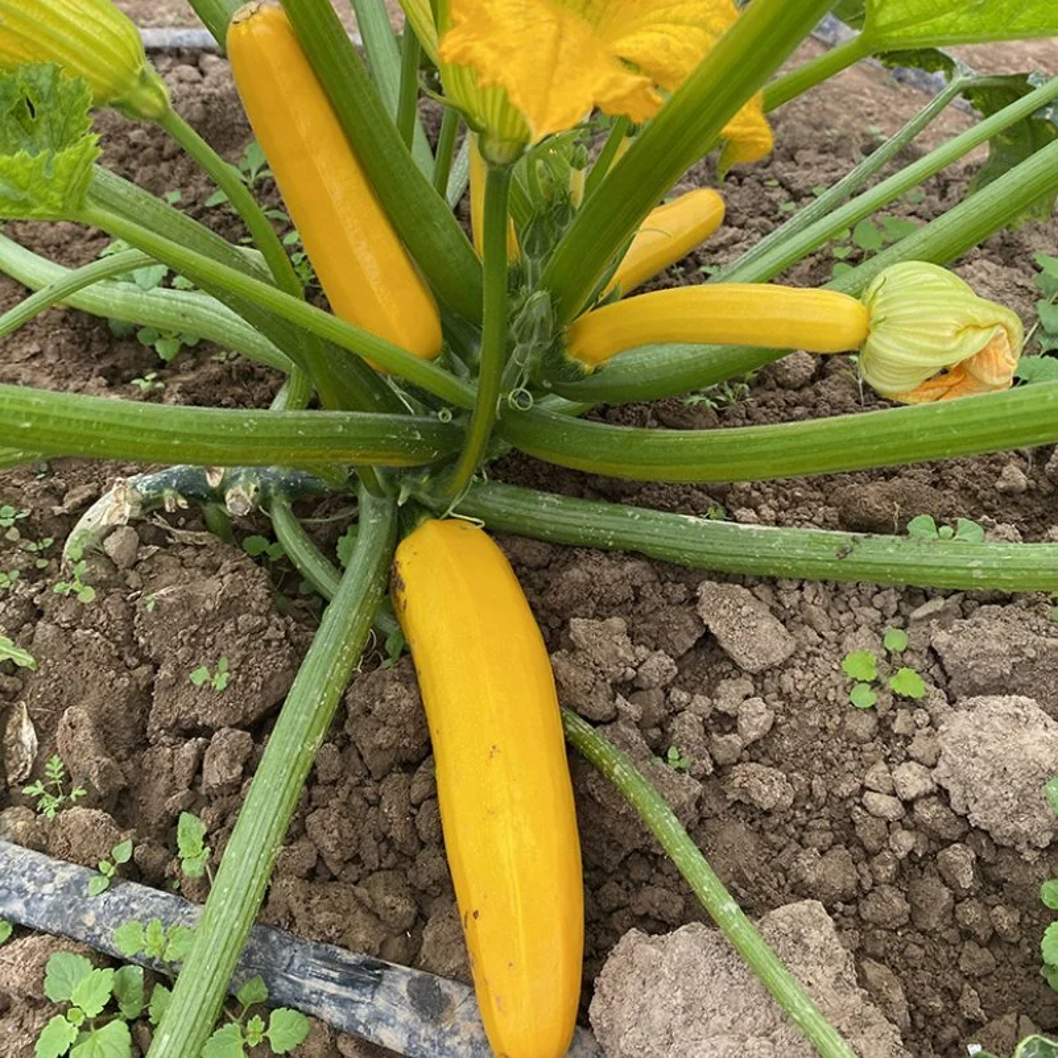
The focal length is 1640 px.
How wide is the pale green flower bud at (935, 337), so I know how far to open the claw? No need to be exact.
Answer: 5 cm.
What's the distance to the pale green flower bud at (935, 337) from the camera position? No need to be exact.
Answer: 63 cm.
length the yellow zucchini at (722, 319) please
No need to be exact.
Answer: 12 cm.
Calculate the distance from the yellow zucchini at (722, 319) to the pale green flower bud at (935, 337). No need to be exact.
Answer: 9 cm.
Give me the range from the camera to the yellow zucchini at (722, 319). No need to be exact.
Answer: 67 cm.
